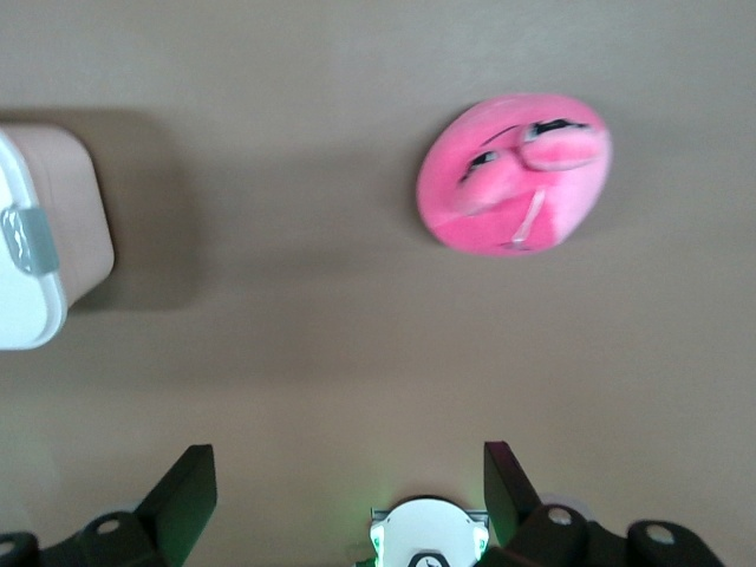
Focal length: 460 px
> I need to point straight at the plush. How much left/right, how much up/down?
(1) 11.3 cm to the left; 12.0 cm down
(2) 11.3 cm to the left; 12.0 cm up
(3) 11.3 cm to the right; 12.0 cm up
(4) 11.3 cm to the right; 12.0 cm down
3
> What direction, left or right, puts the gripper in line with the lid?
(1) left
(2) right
1
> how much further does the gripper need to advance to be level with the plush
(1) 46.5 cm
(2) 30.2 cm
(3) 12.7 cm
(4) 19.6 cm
4
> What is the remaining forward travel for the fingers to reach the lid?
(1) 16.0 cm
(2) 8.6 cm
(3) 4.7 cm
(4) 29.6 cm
4
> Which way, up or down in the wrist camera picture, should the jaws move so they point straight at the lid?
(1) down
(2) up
2
